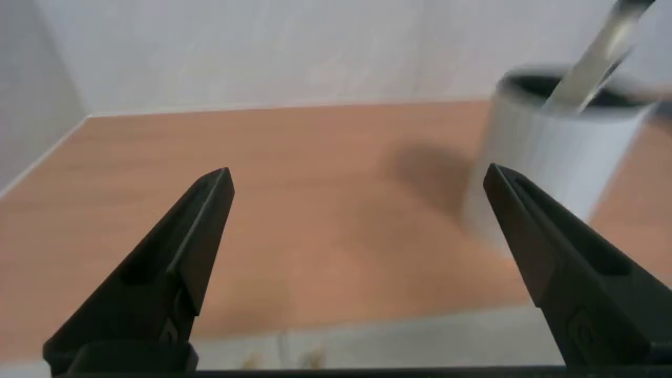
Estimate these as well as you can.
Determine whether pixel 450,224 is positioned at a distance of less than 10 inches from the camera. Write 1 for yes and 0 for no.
0
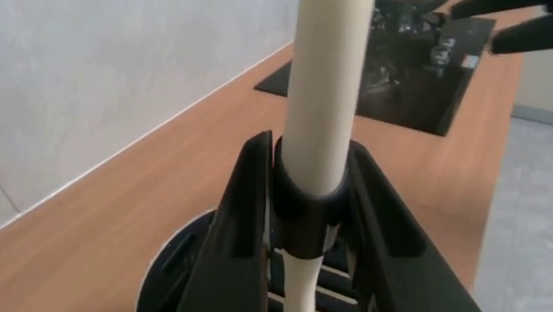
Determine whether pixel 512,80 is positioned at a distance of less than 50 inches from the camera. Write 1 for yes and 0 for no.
1
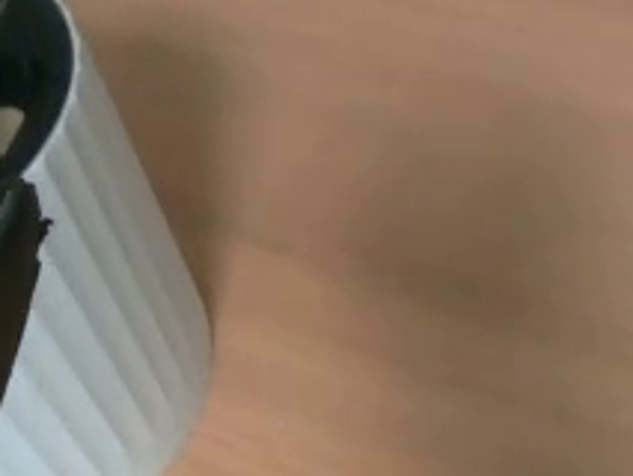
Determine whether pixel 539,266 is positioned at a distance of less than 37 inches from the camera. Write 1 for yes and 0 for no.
1
